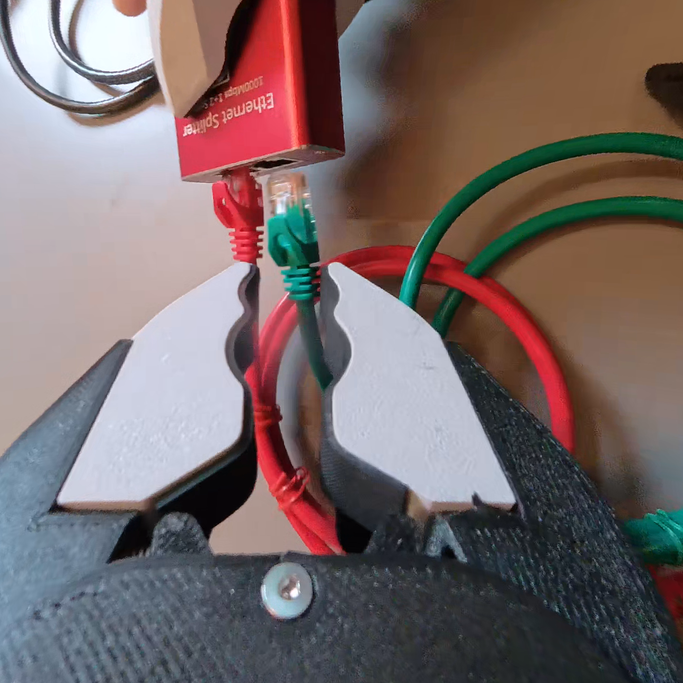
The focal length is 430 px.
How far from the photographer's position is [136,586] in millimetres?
51

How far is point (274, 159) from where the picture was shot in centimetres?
11.9

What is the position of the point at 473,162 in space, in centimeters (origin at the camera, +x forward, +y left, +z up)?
(16.3, -4.9, 6.9)

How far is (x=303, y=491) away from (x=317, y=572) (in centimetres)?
11.6

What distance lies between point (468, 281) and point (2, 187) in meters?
0.240

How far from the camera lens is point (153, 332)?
92 mm

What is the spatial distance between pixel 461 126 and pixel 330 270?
0.297 ft

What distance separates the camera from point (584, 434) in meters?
0.163

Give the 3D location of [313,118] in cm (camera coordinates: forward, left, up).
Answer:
(11.1, 0.8, 6.2)

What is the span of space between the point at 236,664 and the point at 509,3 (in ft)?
0.683

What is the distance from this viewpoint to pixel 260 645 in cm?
4.8

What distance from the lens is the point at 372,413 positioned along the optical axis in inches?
3.18

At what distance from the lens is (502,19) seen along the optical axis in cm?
15.7

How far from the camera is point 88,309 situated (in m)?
0.197

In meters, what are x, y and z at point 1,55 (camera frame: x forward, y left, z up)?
(0.199, 0.188, 0.158)

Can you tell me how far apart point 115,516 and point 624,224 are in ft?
0.568

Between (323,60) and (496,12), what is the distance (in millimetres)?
89

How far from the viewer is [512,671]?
5.0 cm
